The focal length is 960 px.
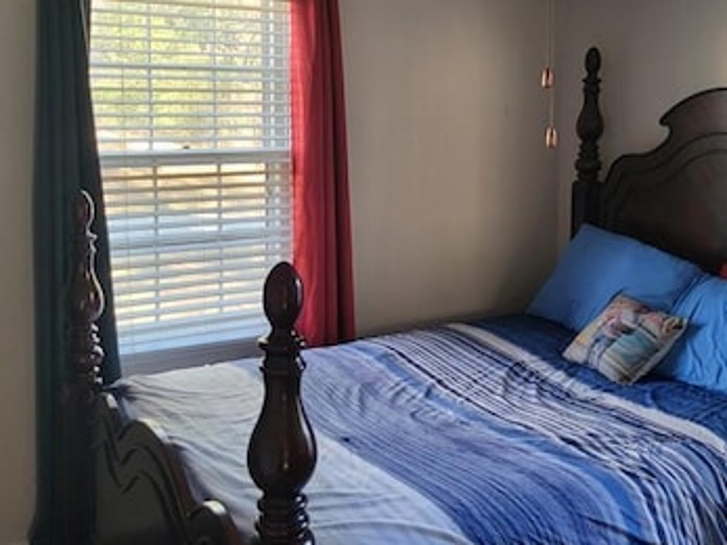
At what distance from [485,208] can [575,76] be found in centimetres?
72

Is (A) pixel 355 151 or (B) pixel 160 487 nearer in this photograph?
(B) pixel 160 487

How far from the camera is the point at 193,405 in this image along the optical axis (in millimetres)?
2854

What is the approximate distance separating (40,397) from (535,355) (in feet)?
5.37

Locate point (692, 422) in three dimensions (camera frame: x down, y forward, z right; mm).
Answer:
(421, 2673, 925)

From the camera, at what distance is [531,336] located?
11.7 feet

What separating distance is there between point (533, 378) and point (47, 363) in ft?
5.14

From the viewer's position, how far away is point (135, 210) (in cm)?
340

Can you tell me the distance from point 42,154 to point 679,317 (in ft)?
6.97

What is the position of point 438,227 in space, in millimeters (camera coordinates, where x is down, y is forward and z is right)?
(-192, 4050, 321)

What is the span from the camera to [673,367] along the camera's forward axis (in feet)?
10.1

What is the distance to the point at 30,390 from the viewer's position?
10.9 feet

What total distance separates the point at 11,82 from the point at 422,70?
156 cm

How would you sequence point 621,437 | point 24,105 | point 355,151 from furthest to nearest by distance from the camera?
1. point 355,151
2. point 24,105
3. point 621,437

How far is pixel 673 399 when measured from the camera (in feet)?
9.43

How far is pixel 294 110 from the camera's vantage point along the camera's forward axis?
11.7 ft

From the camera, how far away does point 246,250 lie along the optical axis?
3.64m

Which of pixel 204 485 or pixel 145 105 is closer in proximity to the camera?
pixel 204 485

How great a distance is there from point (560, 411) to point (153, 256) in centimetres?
154

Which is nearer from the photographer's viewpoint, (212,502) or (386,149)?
(212,502)

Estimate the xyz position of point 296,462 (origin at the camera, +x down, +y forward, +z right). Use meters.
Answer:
(0.34, 1.79, -0.12)

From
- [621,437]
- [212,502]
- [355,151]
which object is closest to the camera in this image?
[212,502]

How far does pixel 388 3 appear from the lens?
12.3ft
